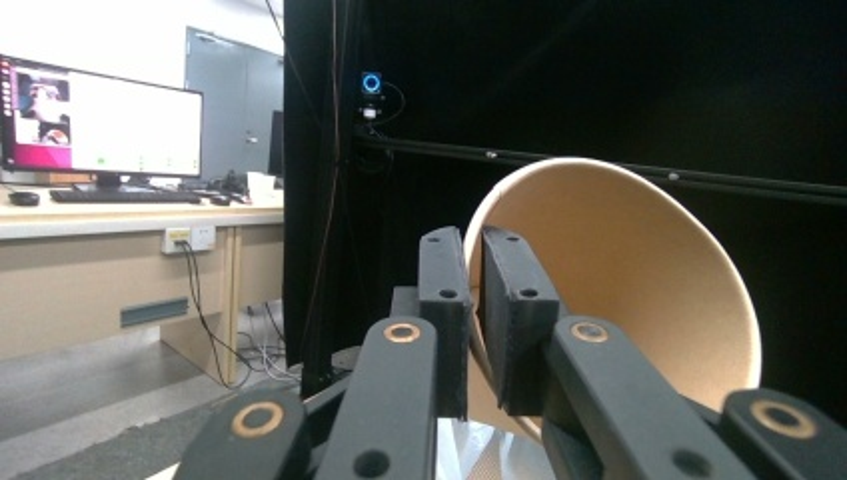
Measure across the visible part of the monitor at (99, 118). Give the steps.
Physical span: about 34.0 cm
Endpoints: (89, 173), (107, 77)
Span in the image = sqrt((107 - 89)^2 + (173 - 77)^2) = 98 px
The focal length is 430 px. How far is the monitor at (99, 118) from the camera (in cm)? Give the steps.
Distance from the camera = focal length * physical span / span in the image = 430 * 34.0 / 98 = 149.2 cm
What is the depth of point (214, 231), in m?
1.548
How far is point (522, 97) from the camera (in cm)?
125.8
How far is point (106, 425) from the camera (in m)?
1.427
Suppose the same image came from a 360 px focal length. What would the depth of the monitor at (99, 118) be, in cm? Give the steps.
Distance from the camera = focal length * physical span / span in the image = 360 * 34.0 / 98 = 124.9 cm
